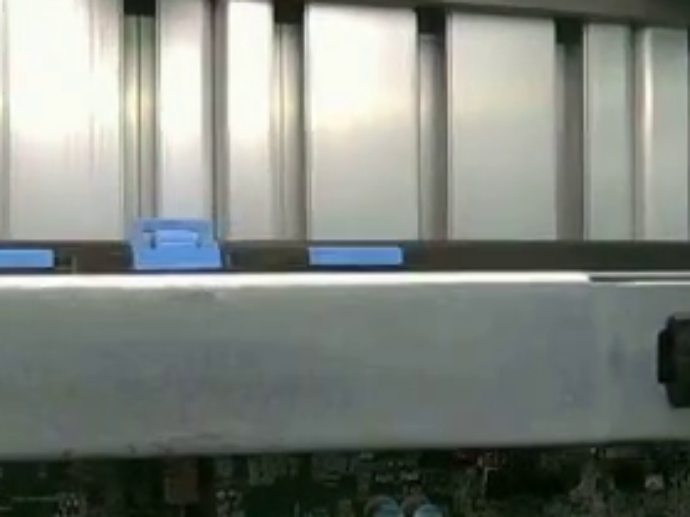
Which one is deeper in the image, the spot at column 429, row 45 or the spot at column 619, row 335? The spot at column 429, row 45.
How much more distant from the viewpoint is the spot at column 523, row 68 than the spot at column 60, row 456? 19.7 centimeters.
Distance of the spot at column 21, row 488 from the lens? 22.7 centimeters.
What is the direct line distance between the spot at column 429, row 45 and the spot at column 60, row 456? 21.3 centimeters.
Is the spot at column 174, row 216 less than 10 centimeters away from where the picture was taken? Nope.
